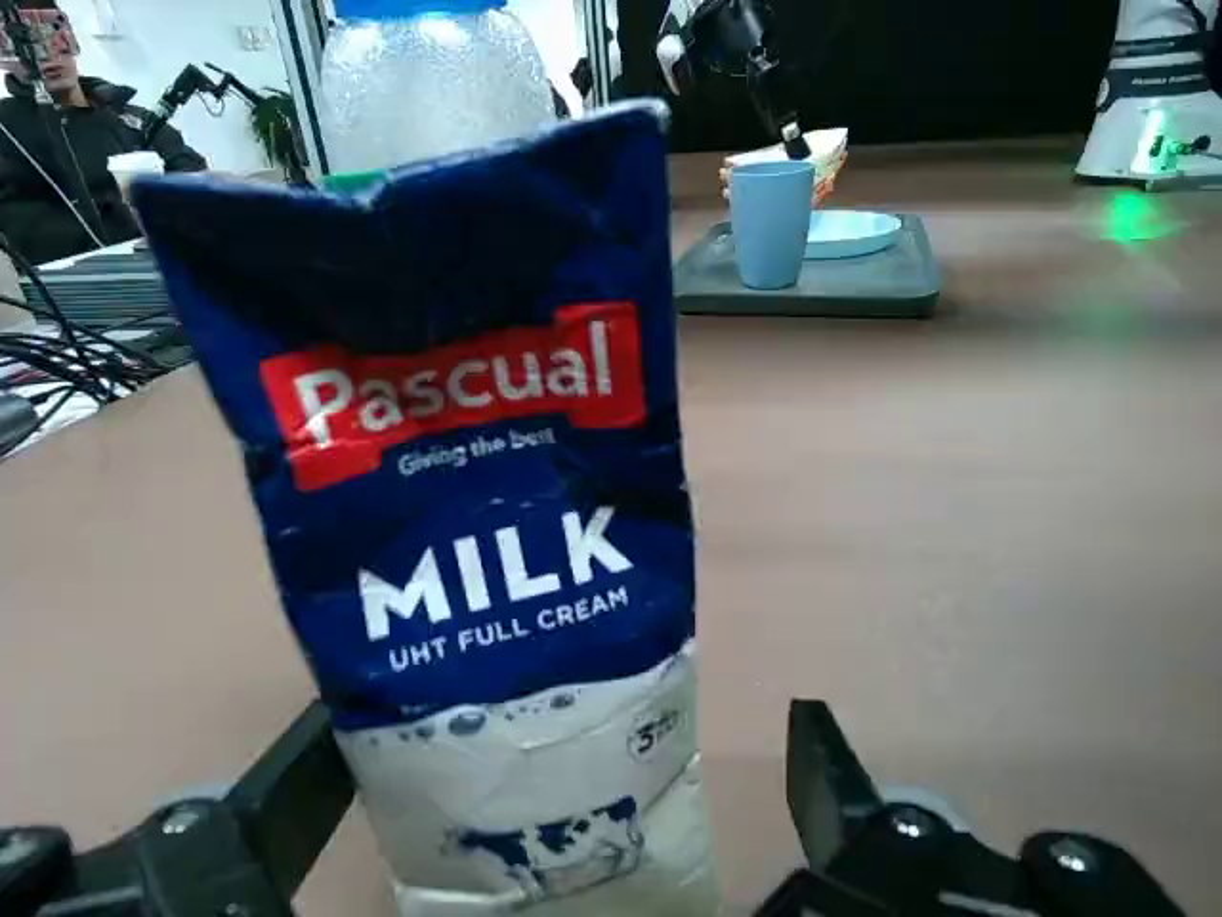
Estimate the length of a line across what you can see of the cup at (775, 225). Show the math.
Real size ≈ 6.9 cm
Opposite edges: (732, 225), (808, 225)
Size in the image = 808 - 732 = 76 px
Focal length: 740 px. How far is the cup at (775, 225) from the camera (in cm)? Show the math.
Distance = focal length * real size / size in the image = 740 * 6.9 / 76 = 67.2 cm
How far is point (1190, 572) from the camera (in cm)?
31.0
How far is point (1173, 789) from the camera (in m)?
0.225
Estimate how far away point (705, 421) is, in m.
0.477
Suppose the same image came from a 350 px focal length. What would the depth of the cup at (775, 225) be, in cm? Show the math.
Distance = focal length * real size / size in the image = 350 * 6.9 / 76 = 31.8 cm
